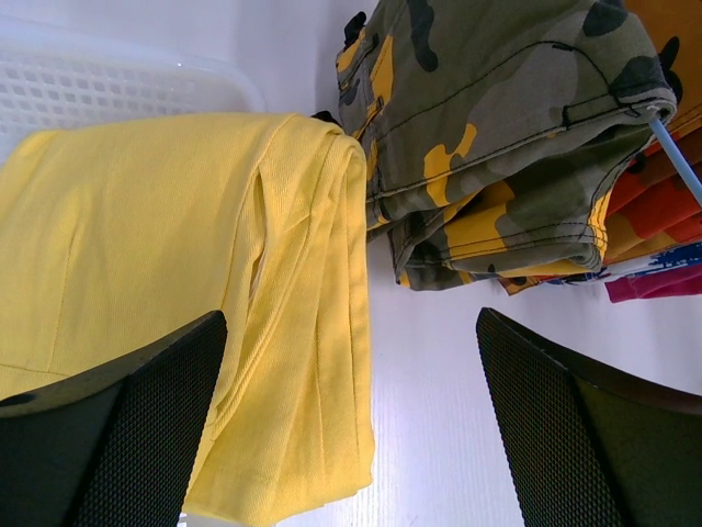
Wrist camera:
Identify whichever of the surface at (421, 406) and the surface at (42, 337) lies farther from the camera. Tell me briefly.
Farther: the surface at (421, 406)
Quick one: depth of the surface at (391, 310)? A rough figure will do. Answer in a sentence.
It's 43 cm away.
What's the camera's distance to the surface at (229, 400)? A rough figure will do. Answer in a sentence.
It's about 24 cm away.
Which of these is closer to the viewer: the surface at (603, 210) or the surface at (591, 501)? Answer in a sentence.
That would be the surface at (591, 501).
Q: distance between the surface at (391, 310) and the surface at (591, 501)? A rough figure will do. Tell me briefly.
Around 35 cm, point to point.
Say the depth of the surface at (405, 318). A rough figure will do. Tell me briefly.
Close to 43 cm.
